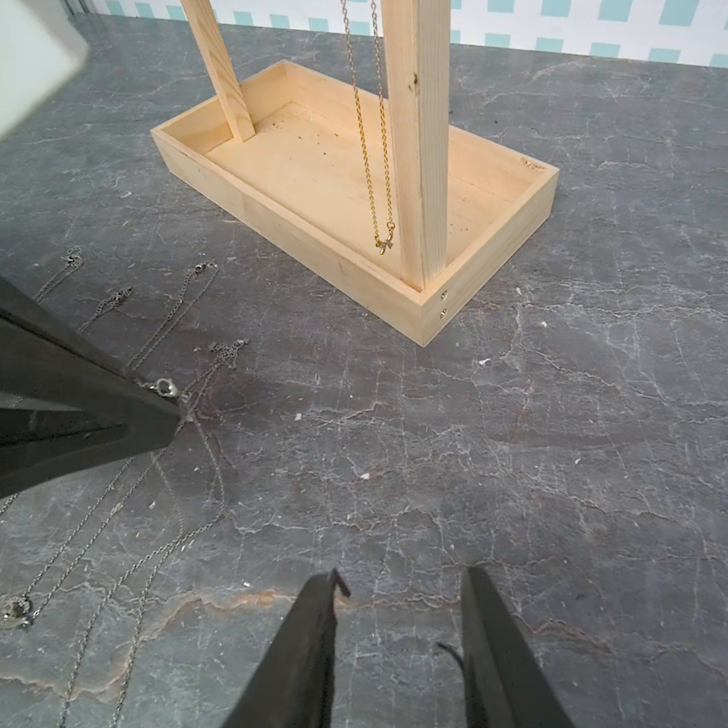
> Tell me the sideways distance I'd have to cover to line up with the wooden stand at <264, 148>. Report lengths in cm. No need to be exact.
left 13
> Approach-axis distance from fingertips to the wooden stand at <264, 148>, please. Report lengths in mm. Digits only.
399
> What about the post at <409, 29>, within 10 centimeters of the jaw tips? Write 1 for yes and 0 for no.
0
